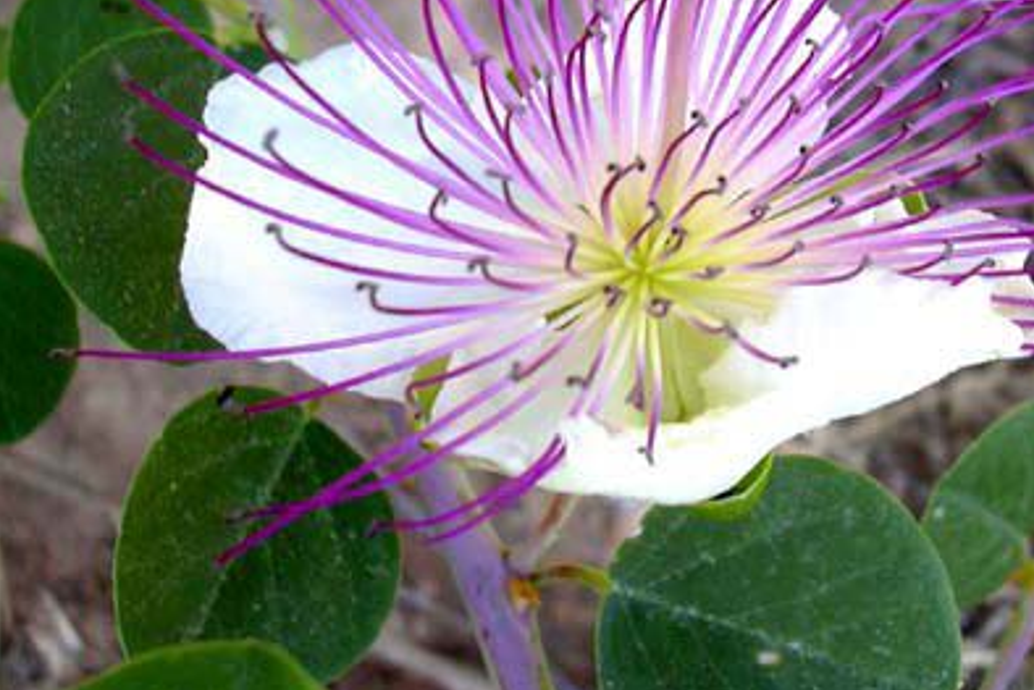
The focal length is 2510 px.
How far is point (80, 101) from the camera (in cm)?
15.6
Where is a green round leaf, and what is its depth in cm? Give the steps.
Pixel: (119, 187)
Opposite edges: (114, 43), (127, 342)
Apparent span = √((127 − 114)² + (342 − 43)²) = 299 px
Actual span ≈ 1.9 cm
Depth = focal length × actual span ÷ apparent span = 2510 × 1.9 ÷ 299 = 15.9 cm
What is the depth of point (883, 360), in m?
0.14
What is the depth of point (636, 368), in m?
0.15
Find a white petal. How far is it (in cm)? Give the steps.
Pixel: (796, 400)
Opposite edges: (502, 468), (1032, 284)
Apparent span = √((1032 − 502)² + (468 − 284)²) = 561 px
Actual span ≈ 3.1 cm
Depth = focal length × actual span ÷ apparent span = 2510 × 3.1 ÷ 561 = 13.9 cm
